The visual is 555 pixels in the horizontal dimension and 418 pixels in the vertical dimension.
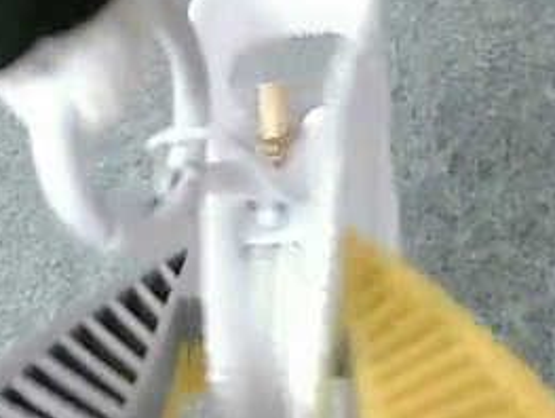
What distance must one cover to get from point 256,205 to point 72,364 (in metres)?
0.037

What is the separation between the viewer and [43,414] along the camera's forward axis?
0.322 ft

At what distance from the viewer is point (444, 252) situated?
1.138 ft

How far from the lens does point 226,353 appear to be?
0.391 ft

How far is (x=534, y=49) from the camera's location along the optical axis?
370 millimetres

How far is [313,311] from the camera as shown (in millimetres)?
123

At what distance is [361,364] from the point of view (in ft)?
0.365

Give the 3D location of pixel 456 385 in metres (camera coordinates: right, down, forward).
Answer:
(0.019, 0.019, 0.105)

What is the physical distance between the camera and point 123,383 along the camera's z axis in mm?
106

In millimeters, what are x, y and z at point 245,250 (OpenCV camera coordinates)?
(-4, 5, 129)

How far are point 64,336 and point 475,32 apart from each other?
11.99 inches

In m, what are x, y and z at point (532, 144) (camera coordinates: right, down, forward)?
(0.094, -0.024, 0.353)

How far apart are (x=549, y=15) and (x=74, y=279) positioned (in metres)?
0.222

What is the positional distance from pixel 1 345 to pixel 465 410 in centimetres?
33.5

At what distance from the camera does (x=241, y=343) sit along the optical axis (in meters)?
0.121

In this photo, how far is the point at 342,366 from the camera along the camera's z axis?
0.117m
